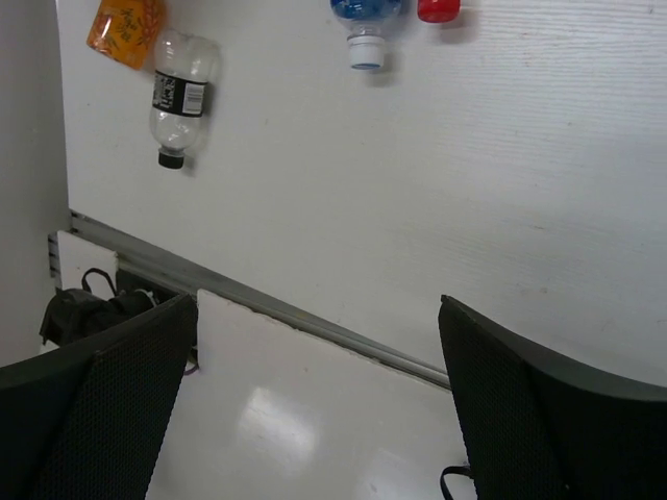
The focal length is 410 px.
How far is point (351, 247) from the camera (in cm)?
42.7
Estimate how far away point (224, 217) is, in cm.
52.0
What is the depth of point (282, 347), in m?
0.50
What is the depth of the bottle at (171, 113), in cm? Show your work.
Physical span ~ 15.3 cm
Opposite edges: (161, 164), (188, 36)
Span in the image = sqrt((188 - 161)**2 + (164 - 36)**2) = 131 px
Depth = focal length * physical span / span in the image = 410 * 15.3 / 131 = 47.9 cm
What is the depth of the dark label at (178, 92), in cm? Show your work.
Physical span ~ 3.9 cm
Opposite edges: (173, 114), (182, 79)
Span in the image = sqrt((182 - 173)**2 + (114 - 79)**2) = 36 px
Depth = focal length * physical span / span in the image = 410 * 3.9 / 36 = 44.4 cm
